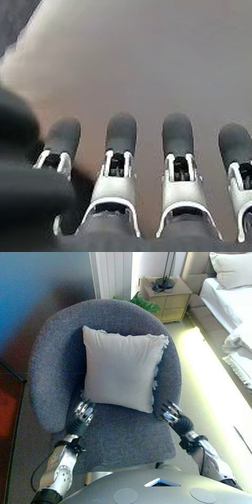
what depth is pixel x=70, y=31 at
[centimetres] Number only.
37.8
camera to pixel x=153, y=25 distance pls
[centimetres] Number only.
35.0
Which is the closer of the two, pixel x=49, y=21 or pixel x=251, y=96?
pixel x=251, y=96
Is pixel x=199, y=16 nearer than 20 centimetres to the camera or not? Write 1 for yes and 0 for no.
0
